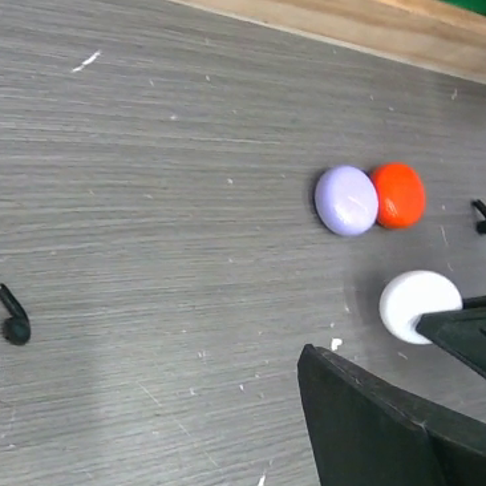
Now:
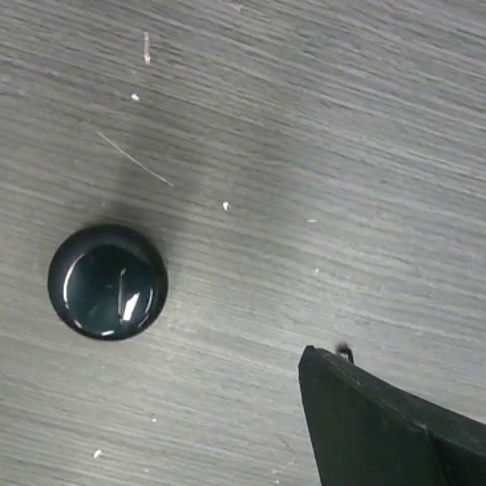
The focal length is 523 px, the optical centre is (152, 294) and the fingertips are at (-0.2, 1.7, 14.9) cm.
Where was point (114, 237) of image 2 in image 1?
out of view
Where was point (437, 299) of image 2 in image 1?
[50, 221]
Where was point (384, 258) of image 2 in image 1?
out of view
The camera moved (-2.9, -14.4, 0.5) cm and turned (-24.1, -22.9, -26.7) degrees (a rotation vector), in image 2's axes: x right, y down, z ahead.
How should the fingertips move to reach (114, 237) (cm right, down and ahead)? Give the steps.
In image 1: out of view, so can't triangulate
Estimated depth ≈ 20.1 cm
Right of the camera = (x - centre x) * depth / focal length = (114 - 152) * 20.1 / 523 = -1.5 cm
Down from the camera = (y - centre y) * depth / focal length = (237 - 294) * 20.1 / 523 = -2.2 cm
From the fingertips = (right, down, depth) - fingertips = (-1.5, -2.2, 20.1) - (-0.2, 1.7, 14.9) = (-1.3, -3.9, 5.2) cm
Between the fingers? no
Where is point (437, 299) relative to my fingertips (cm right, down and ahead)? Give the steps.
In image 1: (50, 221)
Lens distortion: small
With the camera's turn undone = (50, 221) rotated by (24.1, 22.9, 26.7) degrees = (371, -26)
Shift in y = -26 - 299 = -325 px
Pixels from centre = -26 - 294 = -320 px
Depth = (focal length * move down - pixels from centre * move ahead) / shift = (523 * (-14.4) - (-320) * 0.5) / (-325) = (-7531.2 - (-160)) / (-325) = -7371.2 / (-325) = 22.7 cm
Right of the camera = (x - centre x) * depth / focal length = (437 - 152) * 22.7 / 523 = 12.4 cm
Down from the camera = (y - centre y) * depth / focal length = (299 - 294) * 22.7 / 523 = 0.2 cm
From the fingertips = (right, down, depth) - fingertips = (12.4, 0.2, 22.7) - (-0.2, 1.7, 14.9) = (12.6, -1.5, 7.8) cm
Between the fingers? no
